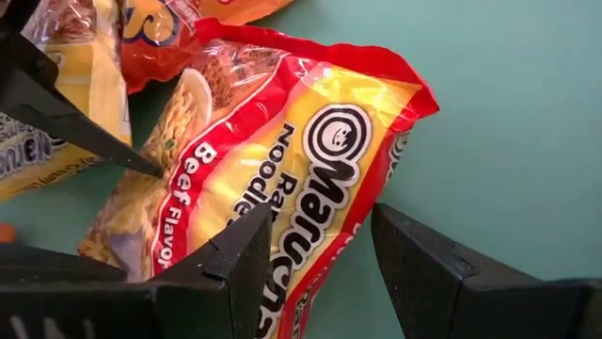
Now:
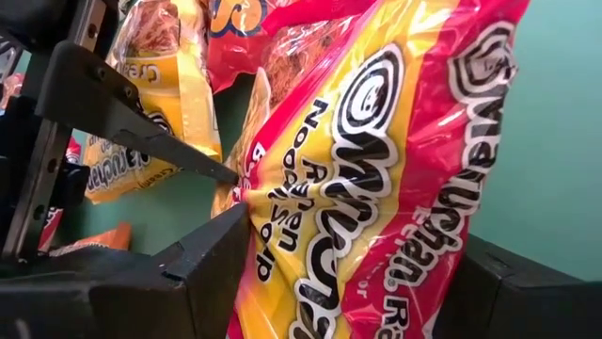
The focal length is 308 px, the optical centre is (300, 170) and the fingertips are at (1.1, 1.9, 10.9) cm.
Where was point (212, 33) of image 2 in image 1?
[122, 38]
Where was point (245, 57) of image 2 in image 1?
[157, 65]
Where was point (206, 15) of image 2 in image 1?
[120, 13]
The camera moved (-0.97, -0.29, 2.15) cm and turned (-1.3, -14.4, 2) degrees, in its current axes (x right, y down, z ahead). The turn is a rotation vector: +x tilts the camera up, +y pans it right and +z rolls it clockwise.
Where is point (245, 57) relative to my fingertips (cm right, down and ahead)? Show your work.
Same point in image 1: (157, 65)
Lens distortion: small, but the point shifts too little to triangulate reliably
Estimated depth ~ 15.1 cm
Right of the camera = (x - centre x) * depth / focal length = (245 - 300) * 15.1 / 308 = -2.7 cm
Down from the camera = (y - centre y) * depth / focal length = (57 - 170) * 15.1 / 308 = -5.5 cm
Offset = (right, down, depth) - fingertips = (-2.7, -5.5, 15.1) - (1.1, 1.9, 10.9) = (-3.8, -7.4, 4.2) cm
Between the fingers? no
